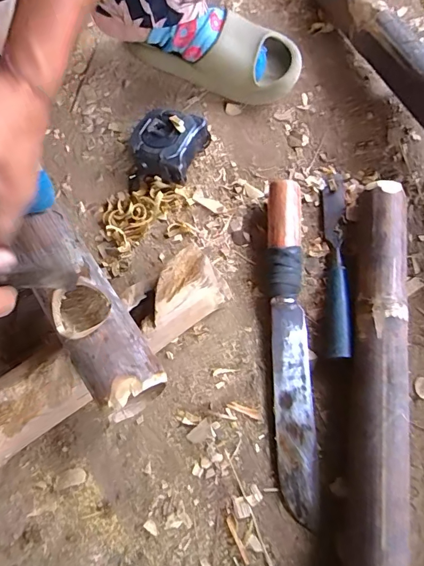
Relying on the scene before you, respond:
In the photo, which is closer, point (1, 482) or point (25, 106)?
point (25, 106)

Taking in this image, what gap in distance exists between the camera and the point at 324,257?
1.499 ft

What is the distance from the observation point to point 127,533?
377 mm

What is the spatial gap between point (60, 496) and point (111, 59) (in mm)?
553

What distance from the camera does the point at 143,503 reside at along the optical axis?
38.4 cm

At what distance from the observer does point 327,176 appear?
1.616 feet

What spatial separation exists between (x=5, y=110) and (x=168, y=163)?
22.1cm

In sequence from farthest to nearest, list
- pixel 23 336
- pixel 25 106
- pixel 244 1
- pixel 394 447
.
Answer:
pixel 244 1 → pixel 23 336 → pixel 394 447 → pixel 25 106

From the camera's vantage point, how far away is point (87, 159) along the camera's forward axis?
1.714 feet

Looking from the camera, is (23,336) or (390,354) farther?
(23,336)

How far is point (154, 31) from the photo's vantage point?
1.641ft

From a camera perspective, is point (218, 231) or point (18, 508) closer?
point (18, 508)

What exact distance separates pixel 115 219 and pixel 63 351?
0.555 feet

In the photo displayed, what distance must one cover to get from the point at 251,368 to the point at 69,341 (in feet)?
0.596

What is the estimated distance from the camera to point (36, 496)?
38.9 cm

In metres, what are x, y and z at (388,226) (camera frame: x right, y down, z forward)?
(0.183, -0.058, 0.420)

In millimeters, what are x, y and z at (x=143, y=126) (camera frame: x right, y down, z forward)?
(-82, -187, 484)

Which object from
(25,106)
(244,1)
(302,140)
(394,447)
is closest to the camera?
(25,106)

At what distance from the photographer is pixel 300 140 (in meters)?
0.515

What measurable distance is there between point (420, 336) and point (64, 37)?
418 mm

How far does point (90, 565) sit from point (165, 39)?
1.904ft

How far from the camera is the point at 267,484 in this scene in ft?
1.260

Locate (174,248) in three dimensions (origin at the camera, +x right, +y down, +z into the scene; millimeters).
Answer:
(-43, -40, 474)
